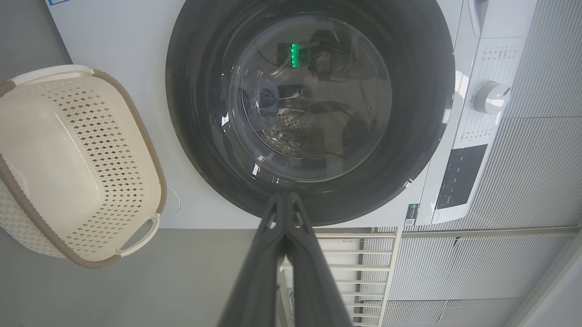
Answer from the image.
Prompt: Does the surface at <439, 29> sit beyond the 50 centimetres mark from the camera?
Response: No.

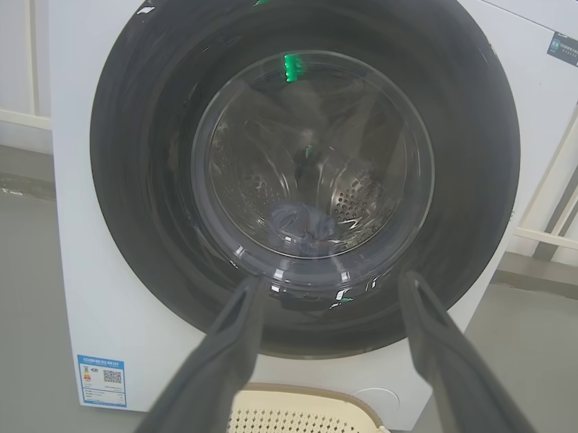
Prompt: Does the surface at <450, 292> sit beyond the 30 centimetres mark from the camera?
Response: Yes.

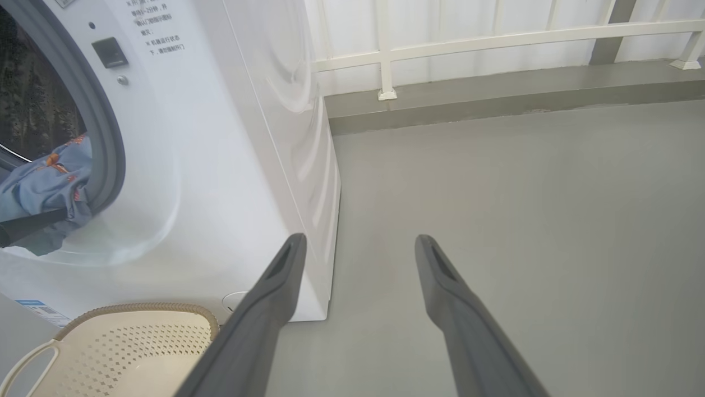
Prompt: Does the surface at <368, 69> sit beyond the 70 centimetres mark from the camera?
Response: Yes.

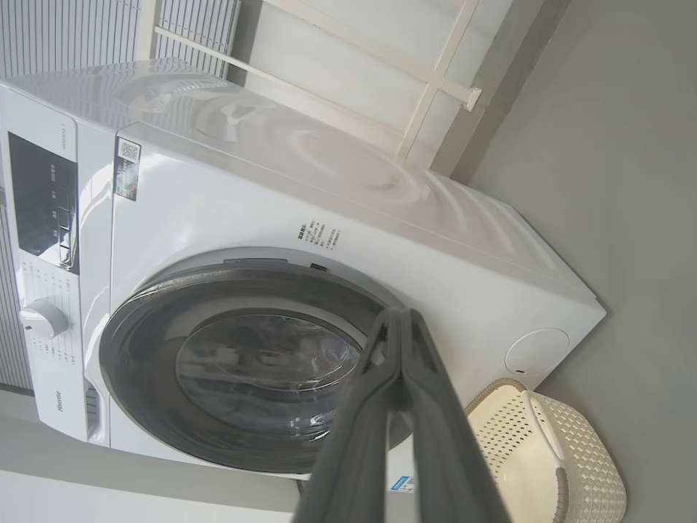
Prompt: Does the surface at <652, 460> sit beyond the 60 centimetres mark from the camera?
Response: No.

